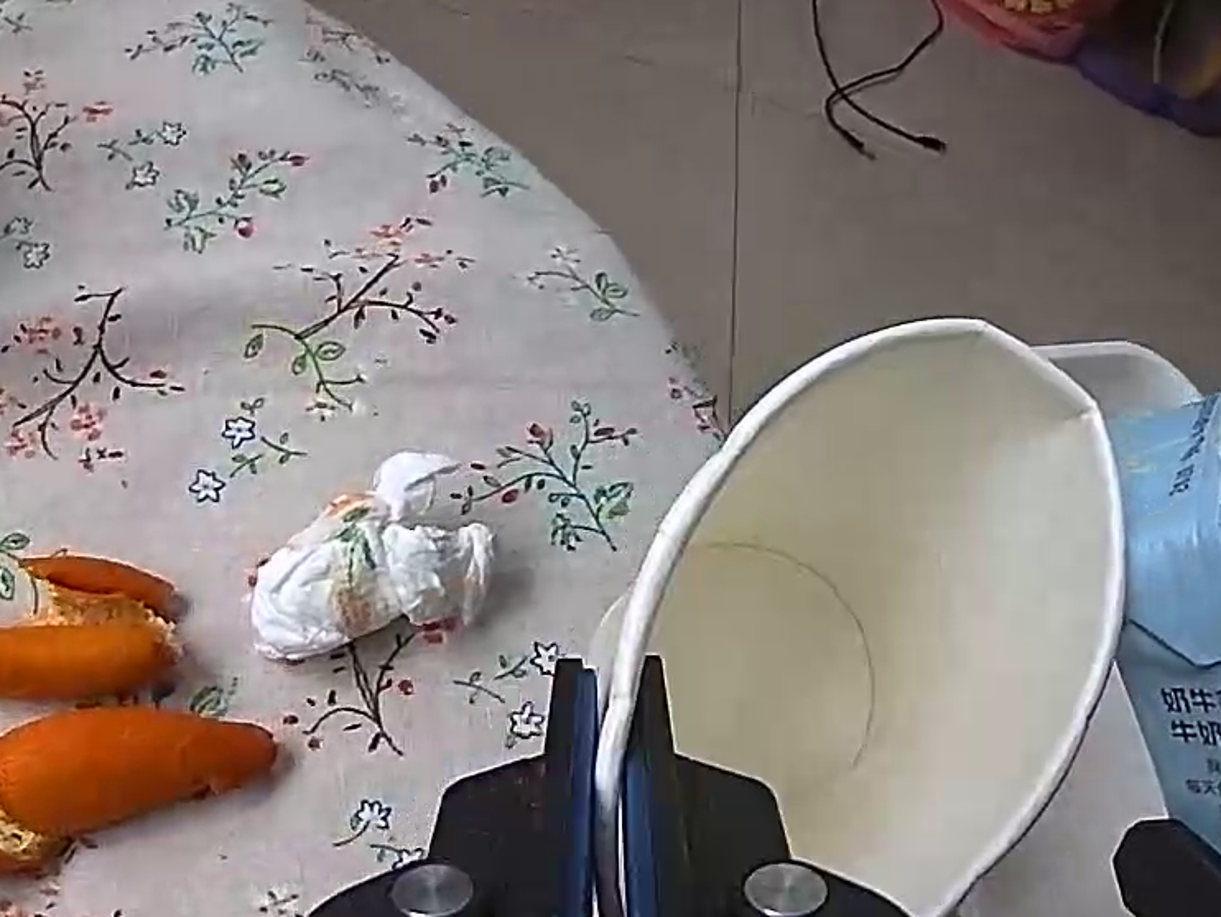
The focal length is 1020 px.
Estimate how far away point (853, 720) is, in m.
0.147
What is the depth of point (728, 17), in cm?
89.6
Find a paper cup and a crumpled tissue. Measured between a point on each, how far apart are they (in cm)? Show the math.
Paper cup: at (876, 605), depth ≈ 14.6 cm
Crumpled tissue: at (372, 583), depth ≈ 22.9 cm
Gap across the image ≈ 9.4 cm
Depth gap = 22.9 − 14.6 = 8.3 cm
Distance = √(gap across the image² + depth gap²) = √(9.4² + 8.3²) = 12.5 cm
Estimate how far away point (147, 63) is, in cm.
31.5
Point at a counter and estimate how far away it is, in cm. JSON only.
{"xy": [101, 275], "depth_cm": 26.7}
